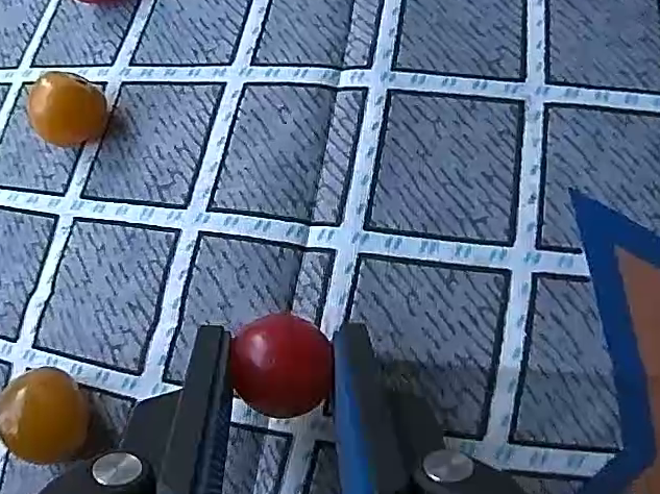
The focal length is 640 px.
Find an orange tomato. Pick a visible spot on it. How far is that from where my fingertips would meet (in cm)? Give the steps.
Where the fingertips would meet: pixel (283, 361), depth ≈ 12.9 cm
Orange tomato: pixel (64, 106), depth ≈ 16.6 cm
Ahead = object depth - fingertip depth = 16.6 - 12.9 = 3.7 cm
Right of the fingertips ≈ -5.9 cm
Down from the fingertips ≈ -5.8 cm
Straight-line distance = sqrt(ahead^2 + right^2 + down^2) = sqrt(3.7^2 + (-5.9)^2 + (-5.8)^2) = 9.1 cm
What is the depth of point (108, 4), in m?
0.201
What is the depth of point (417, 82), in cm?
15.7
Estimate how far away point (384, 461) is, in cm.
7.8
